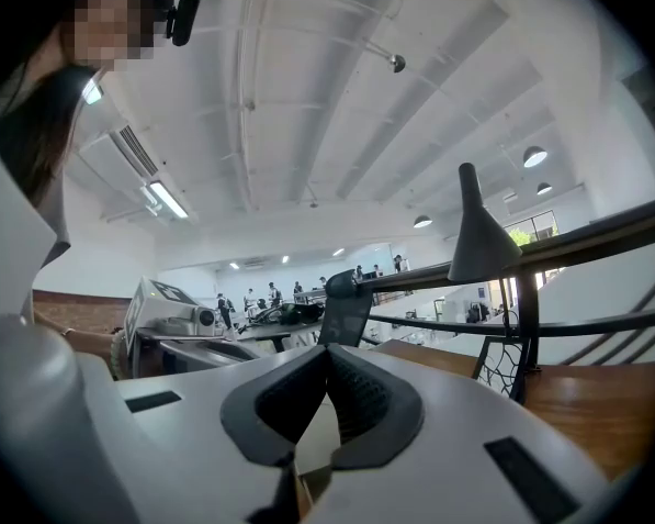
How far is the spot at 376,133 away from the spot at 376,115?
A) 0.07 m
B) 0.23 m
C) 0.42 m
D) 0.13 m
Answer:
C
How far is the spot at 405,233 away from the spot at 445,174?
A) 2.12 m
B) 0.37 m
C) 1.19 m
D) 0.67 m
Answer:
A
How far is the spot at 283,146 away from the spot at 390,211?
A) 3.63 m
B) 6.47 m
Answer:
A
In this picture, how far from the camera is the spot at 445,174?
A) 3.76 m
B) 6.19 m
Answer:
A
